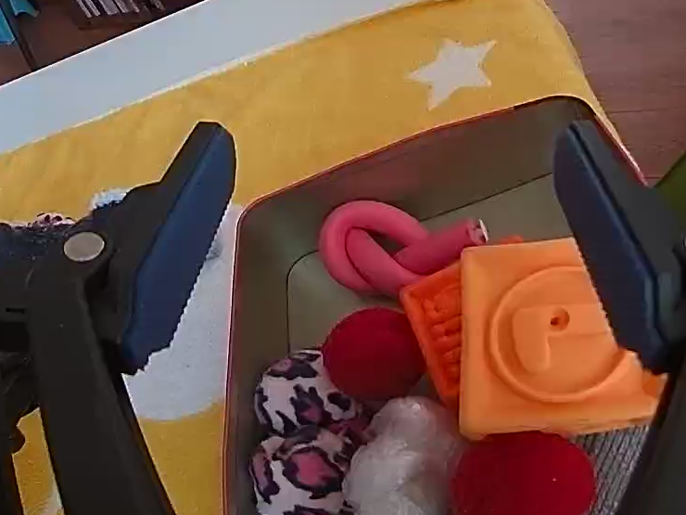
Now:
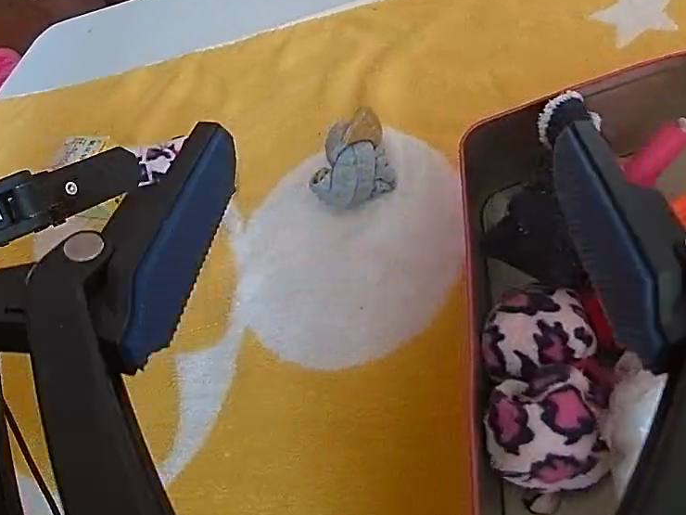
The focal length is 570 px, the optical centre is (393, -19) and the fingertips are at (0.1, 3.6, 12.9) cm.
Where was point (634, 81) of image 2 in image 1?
[404, 154]
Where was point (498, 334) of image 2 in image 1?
[263, 396]
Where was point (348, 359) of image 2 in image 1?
[178, 411]
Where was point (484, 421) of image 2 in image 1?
[249, 472]
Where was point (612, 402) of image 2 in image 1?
[351, 463]
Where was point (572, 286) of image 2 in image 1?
[330, 355]
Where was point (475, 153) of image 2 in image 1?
[260, 229]
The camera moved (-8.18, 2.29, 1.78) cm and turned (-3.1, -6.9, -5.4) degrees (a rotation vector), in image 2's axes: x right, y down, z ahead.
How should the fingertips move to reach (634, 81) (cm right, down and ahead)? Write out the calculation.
Match in image 1: (404, 154)
Lens distortion: too large to triangulate
Estimated depth ≈ 24.6 cm
Right of the camera ≈ 11.2 cm
Down from the camera ≈ 4.7 cm
Offset = (right, down, depth) - fingertips = (11.2, 4.7, 24.6) - (0.1, 3.6, 12.9) = (11.1, 1.1, 11.7) cm
Between the fingers? no
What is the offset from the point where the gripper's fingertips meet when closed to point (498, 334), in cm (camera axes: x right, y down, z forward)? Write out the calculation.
Match in image 1: (263, 396)
Lens distortion: too large to triangulate
Estimated depth ≈ 17.5 cm
Right of the camera ≈ 3.8 cm
Down from the camera ≈ 12.8 cm
Offset = (right, down, depth) - fingertips = (3.8, 12.8, 17.5) - (0.1, 3.6, 12.9) = (3.7, 9.2, 4.6) cm
Between the fingers? no
